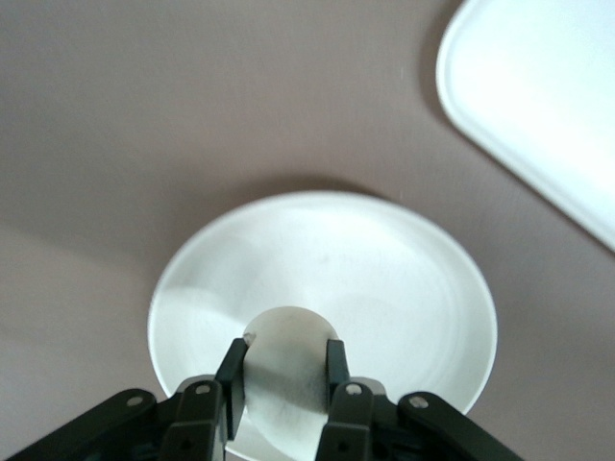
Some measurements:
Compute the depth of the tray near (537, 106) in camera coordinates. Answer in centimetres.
It's about 17.6 cm away.

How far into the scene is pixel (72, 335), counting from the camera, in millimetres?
It's about 241 mm away.

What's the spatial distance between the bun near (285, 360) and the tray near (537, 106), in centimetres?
Roughly 16.4 cm.

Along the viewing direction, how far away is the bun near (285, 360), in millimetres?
I'd say 135 mm.

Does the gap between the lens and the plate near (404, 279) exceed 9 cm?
yes

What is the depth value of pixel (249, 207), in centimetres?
Pixel (249, 207) sits about 19.3 cm away.

